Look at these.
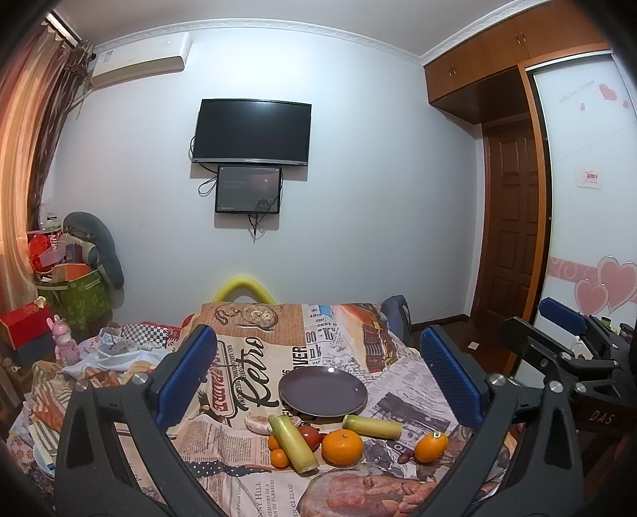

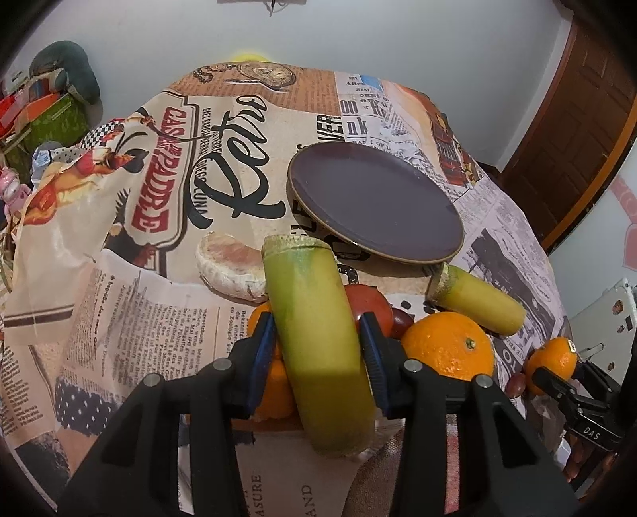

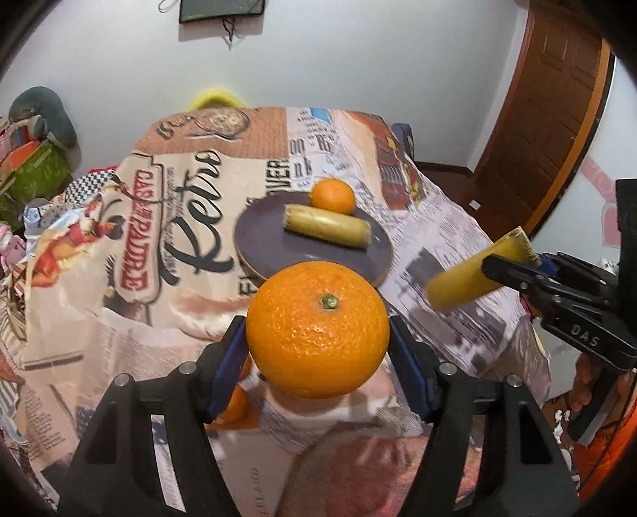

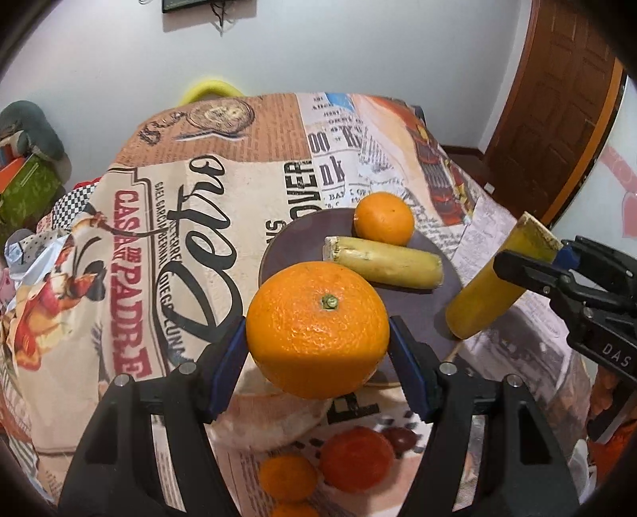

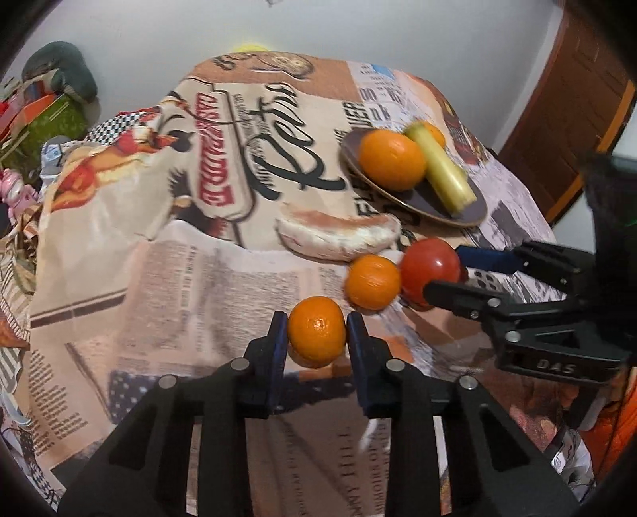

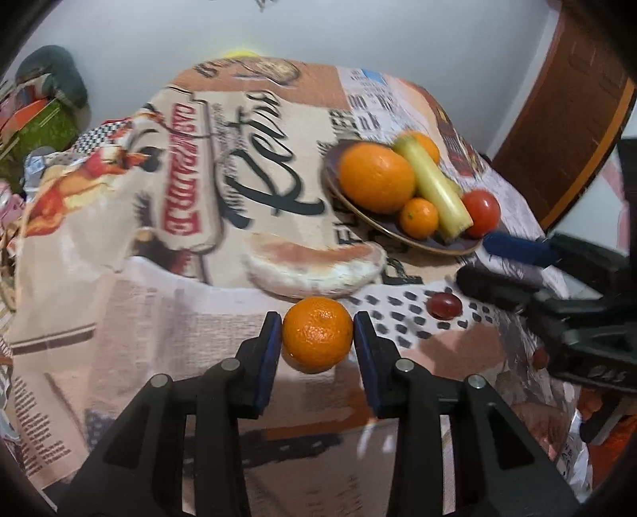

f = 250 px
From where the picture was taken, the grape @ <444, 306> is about 0.16 metres away.
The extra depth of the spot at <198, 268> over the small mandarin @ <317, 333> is 0.06 metres.
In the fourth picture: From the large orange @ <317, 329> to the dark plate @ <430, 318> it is 0.16 metres.
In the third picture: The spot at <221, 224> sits 0.31 metres from the camera.
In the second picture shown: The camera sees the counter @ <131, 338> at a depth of 0.12 metres.
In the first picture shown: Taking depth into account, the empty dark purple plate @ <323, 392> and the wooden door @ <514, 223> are 2.08 metres apart.
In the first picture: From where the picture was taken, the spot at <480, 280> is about 1.99 metres away.
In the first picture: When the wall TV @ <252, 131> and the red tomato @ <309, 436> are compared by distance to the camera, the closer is the red tomato.
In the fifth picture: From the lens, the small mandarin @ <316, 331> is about 0.10 metres away.
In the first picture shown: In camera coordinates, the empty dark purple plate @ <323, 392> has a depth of 0.49 metres.
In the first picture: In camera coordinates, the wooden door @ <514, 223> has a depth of 1.60 metres.
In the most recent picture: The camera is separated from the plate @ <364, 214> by 0.19 metres.
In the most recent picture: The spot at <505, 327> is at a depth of 0.17 metres.
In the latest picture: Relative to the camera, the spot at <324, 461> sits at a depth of 0.10 metres.
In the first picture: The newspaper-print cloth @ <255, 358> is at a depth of 0.59 metres.
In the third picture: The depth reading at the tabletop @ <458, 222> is 0.39 metres.
